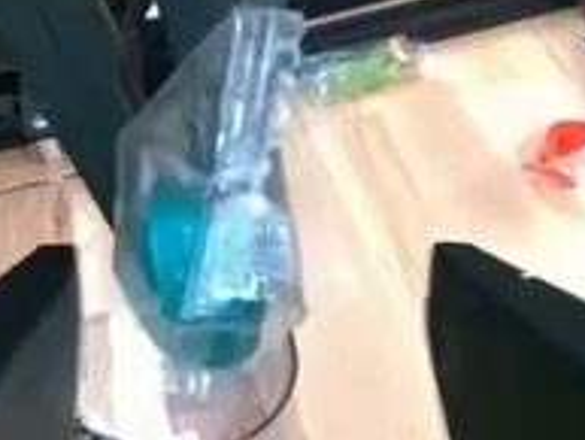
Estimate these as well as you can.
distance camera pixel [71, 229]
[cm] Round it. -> 52cm
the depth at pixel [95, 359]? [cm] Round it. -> 46cm
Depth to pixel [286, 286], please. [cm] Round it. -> 11cm
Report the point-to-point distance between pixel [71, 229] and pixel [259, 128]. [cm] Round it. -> 42cm
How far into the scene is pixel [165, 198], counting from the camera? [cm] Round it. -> 11cm
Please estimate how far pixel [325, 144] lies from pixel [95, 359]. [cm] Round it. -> 17cm
